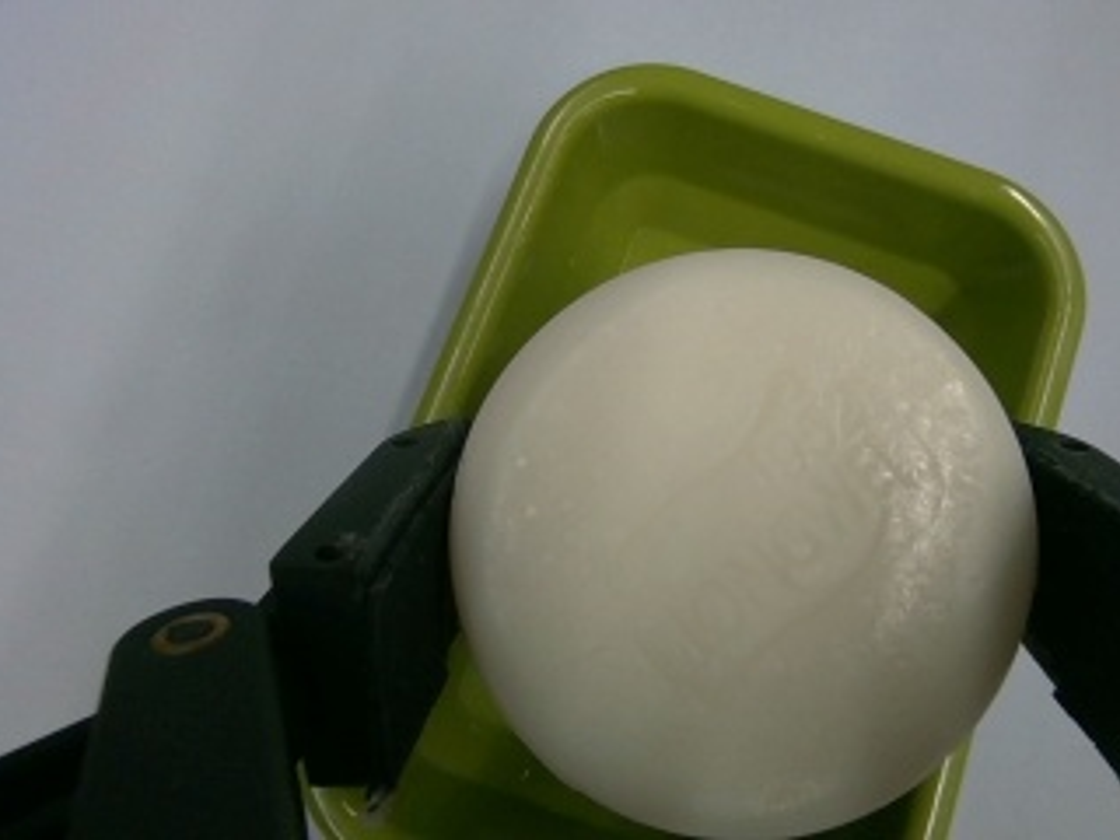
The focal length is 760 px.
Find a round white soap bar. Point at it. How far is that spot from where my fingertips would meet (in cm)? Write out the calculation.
Where the fingertips would meet: at (726, 470), depth ≈ 11.4 cm
Round white soap bar: at (747, 530), depth ≈ 7.4 cm
Forward = object depth - fingertip depth = 7.4 - 11.4 = -4.0 cm
Right of the fingertips ≈ -0.1 cm
Down from the fingertips ≈ 0.3 cm
Total distance = √(forward² + right² + down²) = √((-4.0)² + (-0.1)² + 0.3²) = 4.0 cm
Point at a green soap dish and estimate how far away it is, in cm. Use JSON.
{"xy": [680, 166], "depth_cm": 13.9}
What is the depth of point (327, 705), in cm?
6.9
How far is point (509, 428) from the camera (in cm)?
7.8
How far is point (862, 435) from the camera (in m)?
0.076
